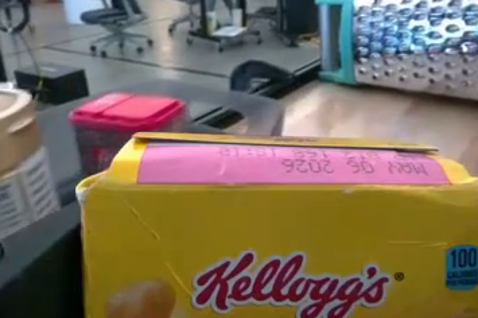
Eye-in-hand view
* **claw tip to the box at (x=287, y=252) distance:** 3.6 cm
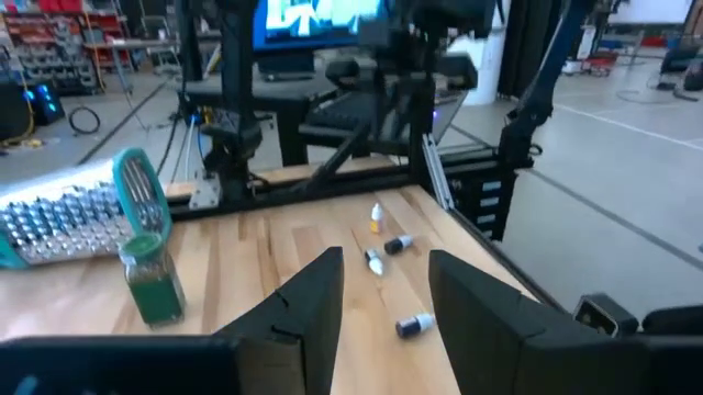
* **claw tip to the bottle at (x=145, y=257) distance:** 35.6 cm
